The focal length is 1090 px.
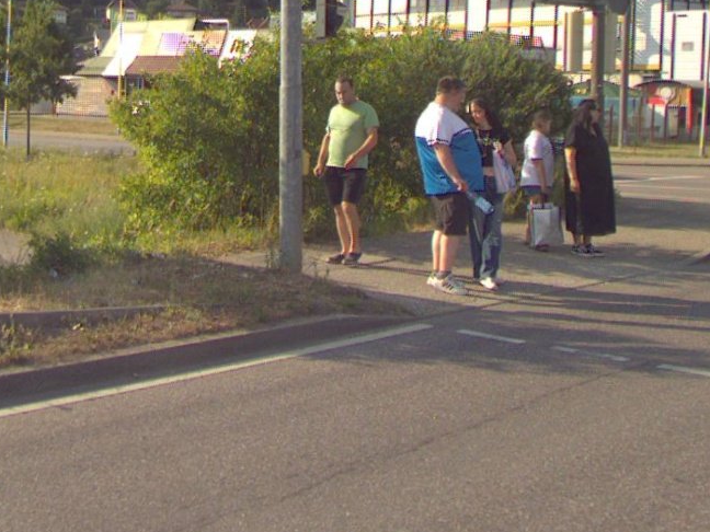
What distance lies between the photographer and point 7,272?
8.09 metres

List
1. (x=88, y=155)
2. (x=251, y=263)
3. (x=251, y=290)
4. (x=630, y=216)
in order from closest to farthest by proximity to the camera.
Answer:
(x=251, y=290) < (x=251, y=263) < (x=630, y=216) < (x=88, y=155)

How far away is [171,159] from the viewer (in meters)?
12.3

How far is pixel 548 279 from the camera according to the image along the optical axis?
35.1ft

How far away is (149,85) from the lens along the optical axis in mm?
12867

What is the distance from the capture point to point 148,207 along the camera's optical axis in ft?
43.0

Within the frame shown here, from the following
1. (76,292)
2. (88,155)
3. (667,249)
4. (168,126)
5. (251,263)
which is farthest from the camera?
(88,155)

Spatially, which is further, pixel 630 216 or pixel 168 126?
pixel 630 216

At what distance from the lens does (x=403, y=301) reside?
8.74 m

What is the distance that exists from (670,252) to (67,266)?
265 inches

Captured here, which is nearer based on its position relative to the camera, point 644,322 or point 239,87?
point 644,322

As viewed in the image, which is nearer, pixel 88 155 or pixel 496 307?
pixel 496 307

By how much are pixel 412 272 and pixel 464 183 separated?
1040 millimetres

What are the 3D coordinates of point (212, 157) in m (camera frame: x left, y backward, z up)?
(1.58, -12.17, 1.15)

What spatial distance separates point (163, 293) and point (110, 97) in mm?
5744

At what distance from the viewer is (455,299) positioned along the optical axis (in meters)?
9.46

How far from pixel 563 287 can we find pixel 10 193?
1944 cm

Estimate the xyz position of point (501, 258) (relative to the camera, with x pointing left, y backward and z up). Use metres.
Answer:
(-1.25, -10.42, 0.08)

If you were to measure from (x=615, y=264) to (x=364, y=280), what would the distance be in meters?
3.66

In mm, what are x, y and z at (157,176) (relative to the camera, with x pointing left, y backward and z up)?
(2263, -12559, 964)

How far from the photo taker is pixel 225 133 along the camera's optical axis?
475 inches

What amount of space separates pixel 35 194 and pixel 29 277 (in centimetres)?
2053

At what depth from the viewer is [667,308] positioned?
9.69m
